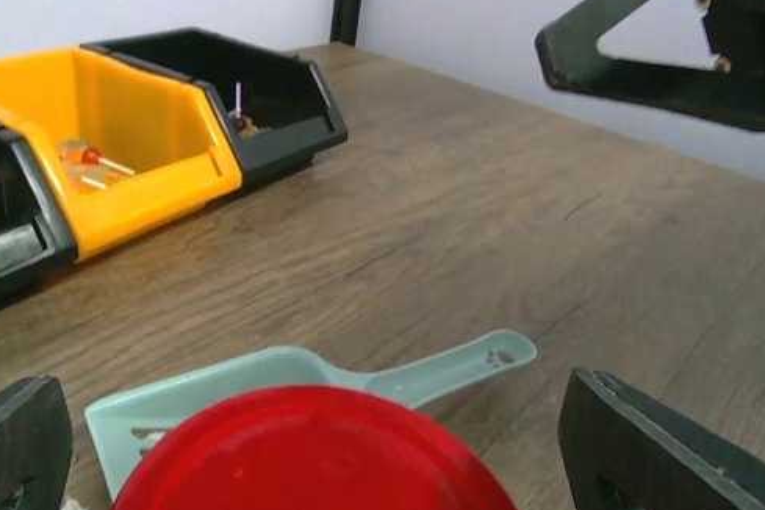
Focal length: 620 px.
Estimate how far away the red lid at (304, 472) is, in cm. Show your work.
True size ≈ 5.4 cm
Edge pixels: (135, 472), (488, 472)
Size in pixels = 488 − 135 = 353 px
Depth = focal length × true size ÷ size in pixels = 620 × 5.4 ÷ 353 = 9.5 cm
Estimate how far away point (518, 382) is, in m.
0.297
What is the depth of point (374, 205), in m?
0.448
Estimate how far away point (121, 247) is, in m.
0.370
